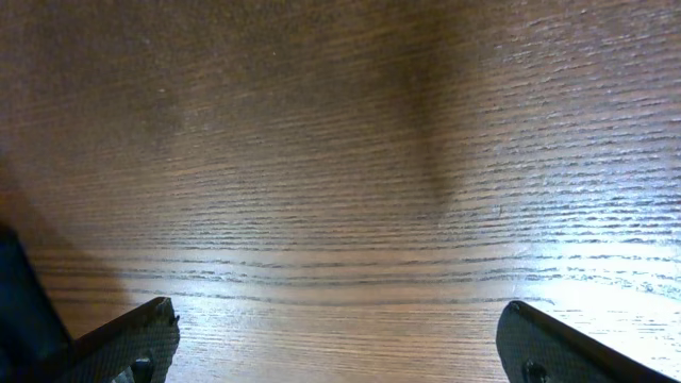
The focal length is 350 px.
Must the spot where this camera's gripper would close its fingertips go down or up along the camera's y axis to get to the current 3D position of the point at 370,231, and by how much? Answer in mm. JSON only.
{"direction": "up", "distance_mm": 19}

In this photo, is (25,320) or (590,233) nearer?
(590,233)

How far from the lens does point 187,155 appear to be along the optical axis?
5.92 inches

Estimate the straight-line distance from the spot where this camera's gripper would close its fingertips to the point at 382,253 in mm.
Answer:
49

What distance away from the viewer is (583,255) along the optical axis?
119 mm

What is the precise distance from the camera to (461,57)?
107 millimetres

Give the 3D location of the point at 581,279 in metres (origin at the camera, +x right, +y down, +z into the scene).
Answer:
(0.087, 0.032, 0.122)

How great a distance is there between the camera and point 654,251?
0.112 metres

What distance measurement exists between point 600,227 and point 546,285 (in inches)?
1.10

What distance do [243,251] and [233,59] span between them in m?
0.083

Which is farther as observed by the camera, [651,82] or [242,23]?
[242,23]

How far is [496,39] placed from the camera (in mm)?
103

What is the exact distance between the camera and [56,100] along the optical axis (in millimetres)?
156

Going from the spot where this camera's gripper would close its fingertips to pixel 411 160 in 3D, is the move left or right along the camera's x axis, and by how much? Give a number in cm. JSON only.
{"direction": "right", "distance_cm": 2.6}

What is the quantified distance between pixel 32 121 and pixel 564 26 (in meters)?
0.224

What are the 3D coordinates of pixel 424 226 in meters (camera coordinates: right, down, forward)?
(0.033, 0.013, 0.130)

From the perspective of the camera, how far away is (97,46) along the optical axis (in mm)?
140

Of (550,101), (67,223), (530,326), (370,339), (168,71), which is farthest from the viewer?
(67,223)

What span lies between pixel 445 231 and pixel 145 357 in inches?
3.98

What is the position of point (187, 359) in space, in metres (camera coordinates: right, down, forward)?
(-0.087, 0.098, 0.199)

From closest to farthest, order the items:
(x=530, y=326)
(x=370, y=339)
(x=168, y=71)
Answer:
(x=530, y=326) < (x=168, y=71) < (x=370, y=339)

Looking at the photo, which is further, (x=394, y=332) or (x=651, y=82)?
(x=394, y=332)

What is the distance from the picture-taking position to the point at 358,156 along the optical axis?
12.7 cm

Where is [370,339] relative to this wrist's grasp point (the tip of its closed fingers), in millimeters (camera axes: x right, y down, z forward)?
(15, 34, 63)

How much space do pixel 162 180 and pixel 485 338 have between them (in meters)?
0.158

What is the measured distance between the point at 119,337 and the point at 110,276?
149 millimetres

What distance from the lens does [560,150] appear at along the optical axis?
109 mm
